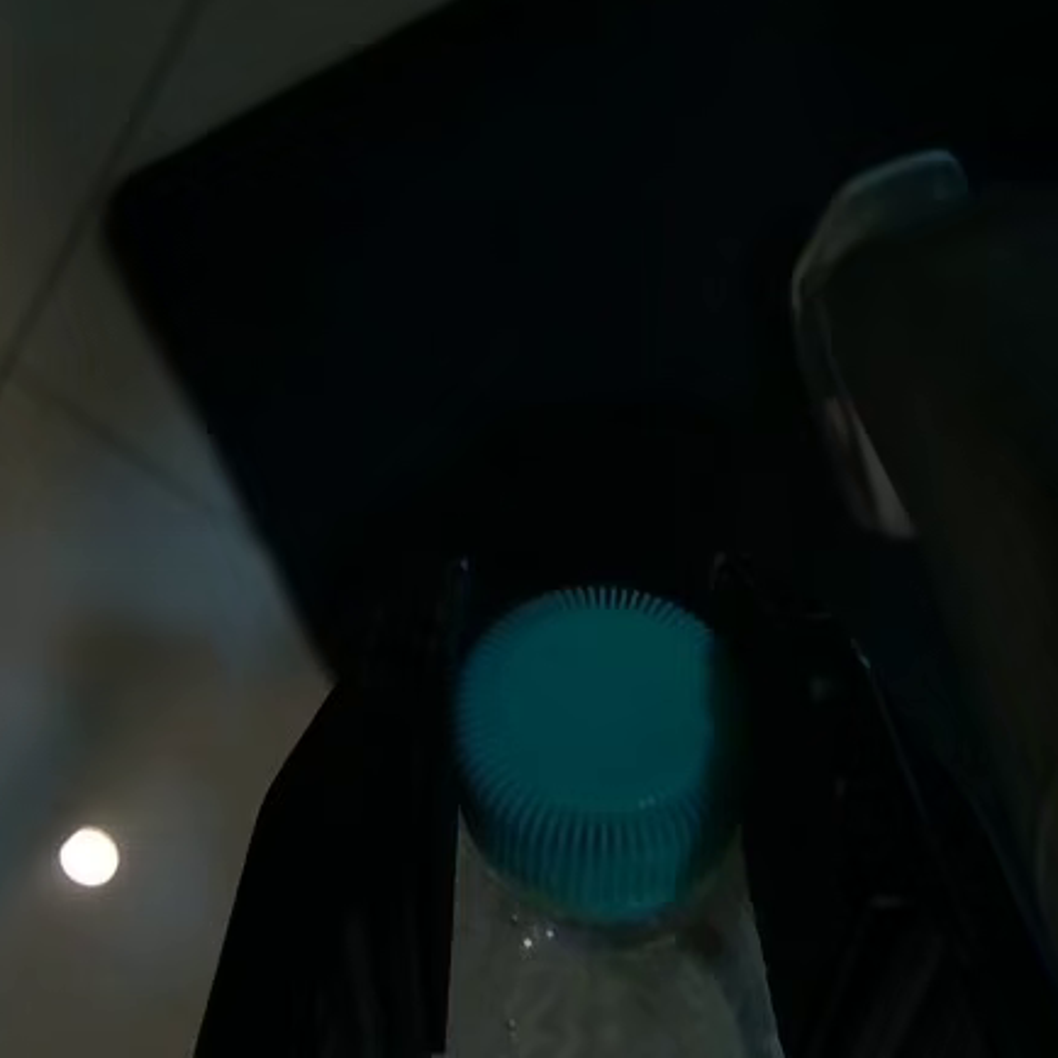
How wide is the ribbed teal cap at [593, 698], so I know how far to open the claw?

I'd estimate 2.4 cm.

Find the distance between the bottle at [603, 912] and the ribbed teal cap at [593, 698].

roughly 1.9 cm

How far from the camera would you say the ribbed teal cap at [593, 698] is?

Maybe 9.1 cm.

